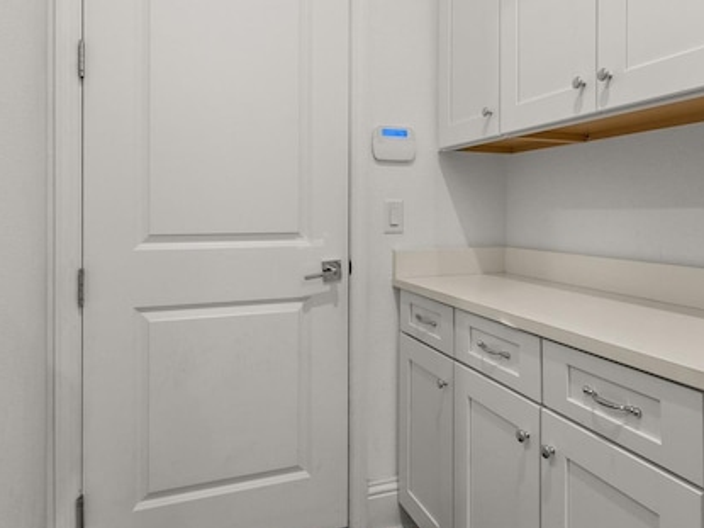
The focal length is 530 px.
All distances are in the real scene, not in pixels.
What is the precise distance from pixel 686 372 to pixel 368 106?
4.31 feet

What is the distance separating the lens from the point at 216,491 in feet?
5.64

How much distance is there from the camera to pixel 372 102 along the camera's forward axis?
5.90 ft

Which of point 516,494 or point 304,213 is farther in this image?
point 304,213

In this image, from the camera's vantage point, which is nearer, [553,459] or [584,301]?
[553,459]

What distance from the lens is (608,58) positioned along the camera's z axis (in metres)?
1.11

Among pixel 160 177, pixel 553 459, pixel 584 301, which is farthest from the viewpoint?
pixel 160 177

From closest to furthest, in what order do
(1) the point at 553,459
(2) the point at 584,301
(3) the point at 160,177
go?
(1) the point at 553,459, (2) the point at 584,301, (3) the point at 160,177

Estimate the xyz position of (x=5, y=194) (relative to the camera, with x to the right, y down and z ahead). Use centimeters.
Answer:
(-72, -15, 117)

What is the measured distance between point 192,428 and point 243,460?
19cm

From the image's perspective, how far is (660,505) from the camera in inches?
32.9

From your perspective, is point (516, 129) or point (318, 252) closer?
point (516, 129)

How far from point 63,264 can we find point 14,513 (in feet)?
2.03

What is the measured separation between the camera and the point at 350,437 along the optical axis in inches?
72.1

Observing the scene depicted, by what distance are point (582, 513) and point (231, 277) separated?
3.74 feet

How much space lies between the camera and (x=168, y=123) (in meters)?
1.61

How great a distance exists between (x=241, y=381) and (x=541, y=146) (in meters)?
1.25

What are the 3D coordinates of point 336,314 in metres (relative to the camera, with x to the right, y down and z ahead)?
(-0.05, 0.17, 1.80)

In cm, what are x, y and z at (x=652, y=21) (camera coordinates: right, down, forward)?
(60, -48, 100)

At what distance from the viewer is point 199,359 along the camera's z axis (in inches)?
66.2

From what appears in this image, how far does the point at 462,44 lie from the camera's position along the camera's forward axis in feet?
5.50

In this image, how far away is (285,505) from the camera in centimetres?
178

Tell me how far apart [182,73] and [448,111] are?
86cm
